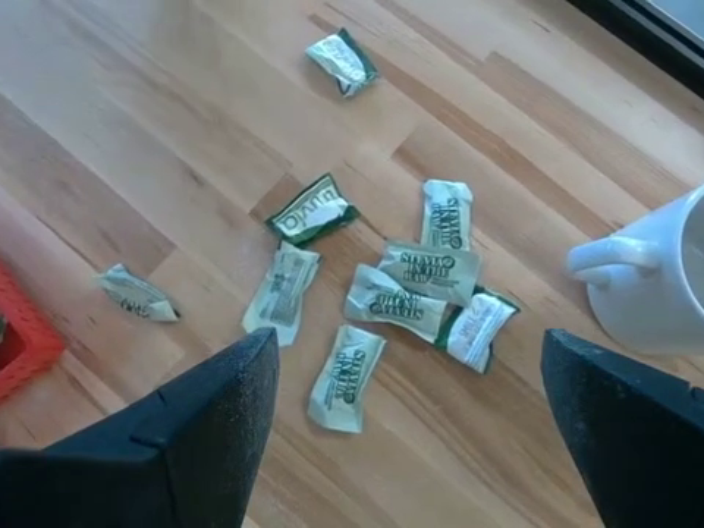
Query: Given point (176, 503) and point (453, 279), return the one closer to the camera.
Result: Looks like point (176, 503).
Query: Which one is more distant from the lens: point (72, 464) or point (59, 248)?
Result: Looks like point (59, 248).
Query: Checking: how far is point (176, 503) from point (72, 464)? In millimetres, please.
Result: It comes to 23 mm.
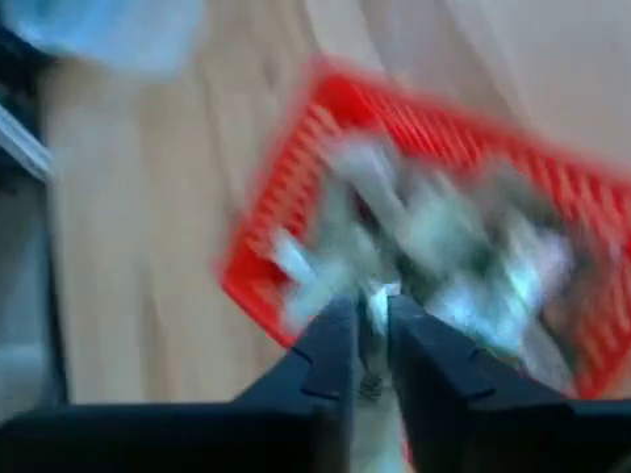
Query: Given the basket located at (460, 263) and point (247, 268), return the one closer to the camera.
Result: Looks like the basket located at (460, 263).
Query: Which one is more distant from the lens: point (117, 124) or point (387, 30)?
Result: Looks like point (117, 124).
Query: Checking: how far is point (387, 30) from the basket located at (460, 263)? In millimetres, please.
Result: It comes to 144 mm.
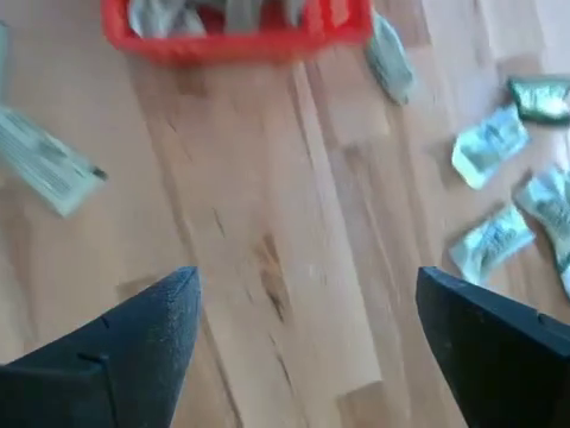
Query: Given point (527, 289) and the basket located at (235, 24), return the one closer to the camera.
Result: Looks like the basket located at (235, 24).
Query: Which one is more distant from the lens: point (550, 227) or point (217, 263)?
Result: Looks like point (550, 227).
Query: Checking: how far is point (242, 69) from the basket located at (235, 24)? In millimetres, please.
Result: It comes to 24 mm.
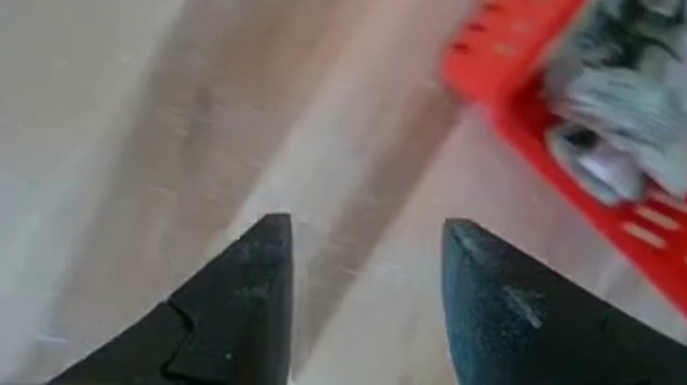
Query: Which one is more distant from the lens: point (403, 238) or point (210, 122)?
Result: Looks like point (403, 238).
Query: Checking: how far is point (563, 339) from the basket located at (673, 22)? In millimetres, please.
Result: It comes to 163 mm.
